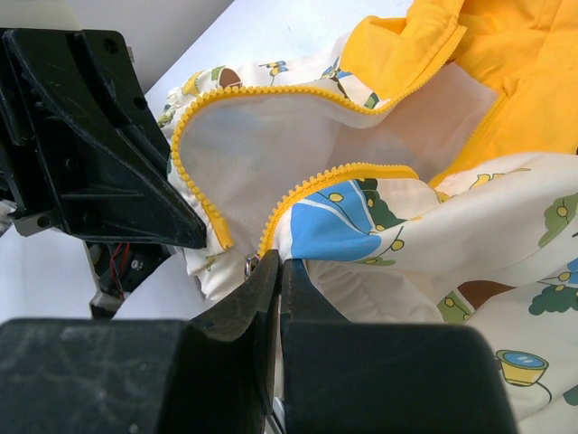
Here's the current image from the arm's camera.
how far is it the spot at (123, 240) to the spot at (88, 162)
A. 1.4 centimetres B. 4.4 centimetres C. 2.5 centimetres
B.
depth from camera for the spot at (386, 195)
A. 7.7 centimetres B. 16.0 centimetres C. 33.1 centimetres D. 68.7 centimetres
B.
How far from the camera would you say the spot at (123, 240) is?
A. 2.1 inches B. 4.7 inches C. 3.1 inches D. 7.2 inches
D.
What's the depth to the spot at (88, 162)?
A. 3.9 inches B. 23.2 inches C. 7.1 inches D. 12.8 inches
C.
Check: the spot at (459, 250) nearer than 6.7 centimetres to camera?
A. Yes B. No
B.
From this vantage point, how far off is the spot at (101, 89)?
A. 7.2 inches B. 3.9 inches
A.
